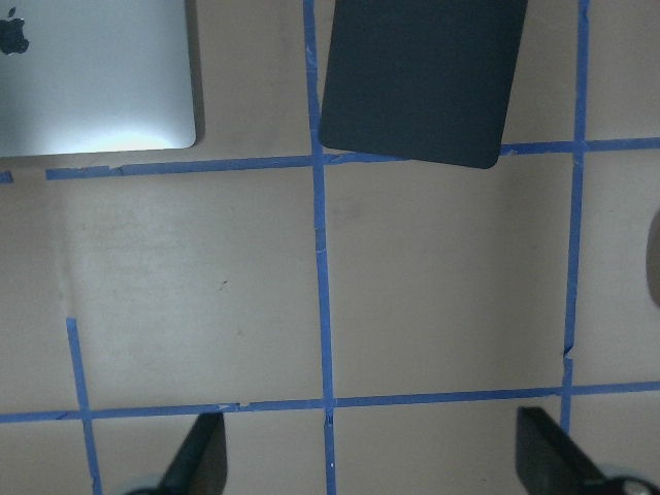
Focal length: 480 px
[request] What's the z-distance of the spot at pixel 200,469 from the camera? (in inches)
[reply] 4.7 in
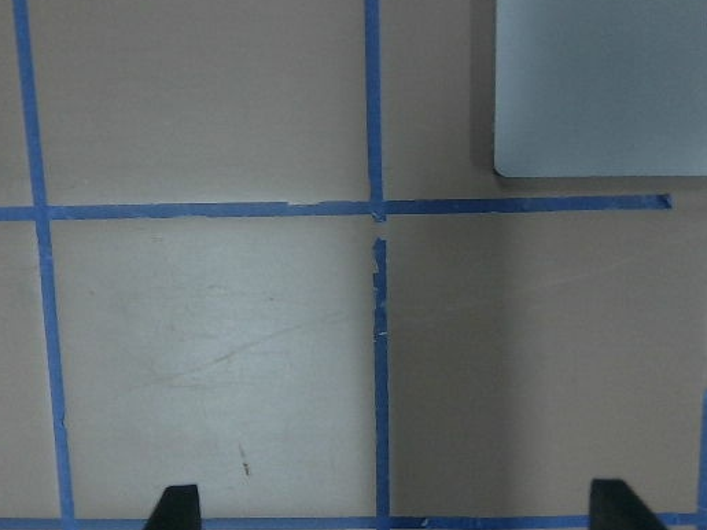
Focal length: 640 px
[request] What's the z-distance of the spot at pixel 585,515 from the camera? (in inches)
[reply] 19.1 in
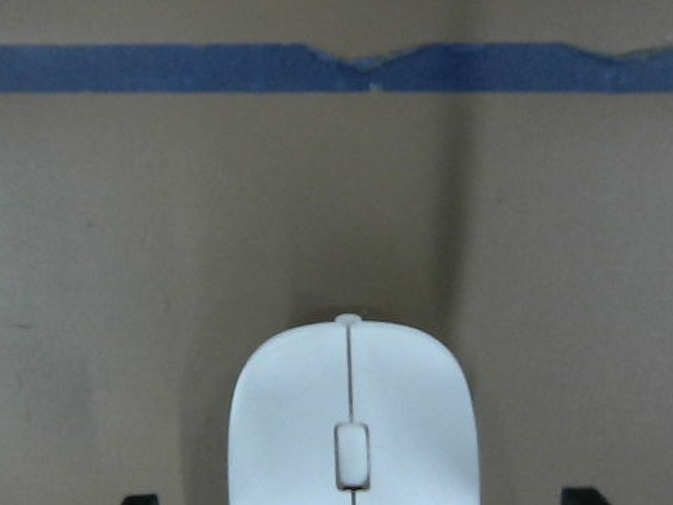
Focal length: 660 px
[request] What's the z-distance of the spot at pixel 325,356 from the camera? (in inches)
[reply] 5.7 in
